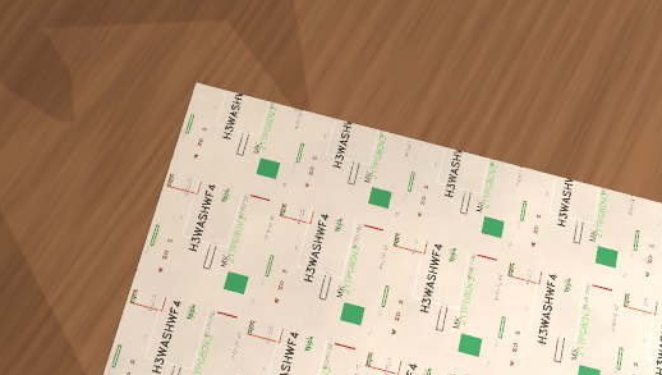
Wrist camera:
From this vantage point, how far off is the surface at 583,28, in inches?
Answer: Its depth is about 11 inches.
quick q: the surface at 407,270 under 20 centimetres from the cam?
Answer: no
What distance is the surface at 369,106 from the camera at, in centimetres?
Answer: Looks like 27 centimetres.
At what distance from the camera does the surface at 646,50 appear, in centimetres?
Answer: Approximately 29 centimetres.
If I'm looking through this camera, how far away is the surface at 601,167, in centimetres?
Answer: Roughly 27 centimetres from the viewpoint.
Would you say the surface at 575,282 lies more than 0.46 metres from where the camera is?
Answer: no
